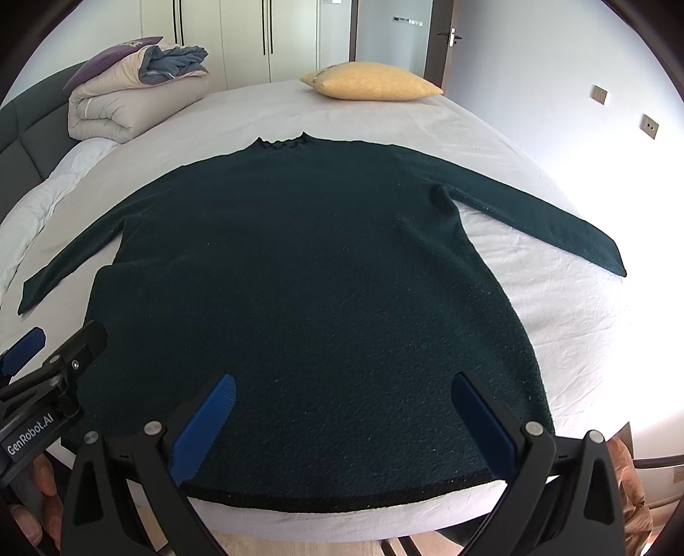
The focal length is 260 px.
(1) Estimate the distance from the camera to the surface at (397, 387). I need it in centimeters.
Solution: 16.7
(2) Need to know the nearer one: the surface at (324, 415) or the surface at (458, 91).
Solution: surface at (324, 415)
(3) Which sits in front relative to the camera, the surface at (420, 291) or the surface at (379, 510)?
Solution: surface at (379, 510)
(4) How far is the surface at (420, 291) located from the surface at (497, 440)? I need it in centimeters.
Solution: 16.0
